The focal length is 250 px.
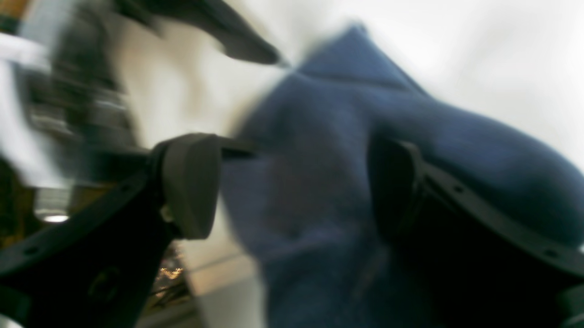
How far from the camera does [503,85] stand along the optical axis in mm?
150

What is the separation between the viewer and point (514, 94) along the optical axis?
0.146m

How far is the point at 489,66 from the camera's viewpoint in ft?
0.509

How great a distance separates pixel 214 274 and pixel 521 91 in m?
0.274

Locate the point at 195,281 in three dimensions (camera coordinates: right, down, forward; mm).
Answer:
(-97, 117, 249)

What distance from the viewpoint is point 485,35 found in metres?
0.159

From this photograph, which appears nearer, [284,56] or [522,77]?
[522,77]

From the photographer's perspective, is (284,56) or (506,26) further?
(284,56)

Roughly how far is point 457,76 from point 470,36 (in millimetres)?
29

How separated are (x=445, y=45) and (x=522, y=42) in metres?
0.041

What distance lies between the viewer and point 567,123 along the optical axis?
0.133m

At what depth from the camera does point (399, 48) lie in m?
0.183

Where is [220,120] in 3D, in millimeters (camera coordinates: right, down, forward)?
(-75, -46, 259)

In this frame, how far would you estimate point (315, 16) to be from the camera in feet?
0.725

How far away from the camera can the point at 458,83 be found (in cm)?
16.1

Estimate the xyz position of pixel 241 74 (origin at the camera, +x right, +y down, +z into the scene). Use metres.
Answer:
(-0.052, -0.090, 0.250)

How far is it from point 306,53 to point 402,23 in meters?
0.077

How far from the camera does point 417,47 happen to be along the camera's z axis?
6.98 inches

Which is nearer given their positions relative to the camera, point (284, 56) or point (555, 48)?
point (555, 48)

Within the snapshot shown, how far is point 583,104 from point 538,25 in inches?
2.12

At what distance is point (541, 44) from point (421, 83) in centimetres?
6.6
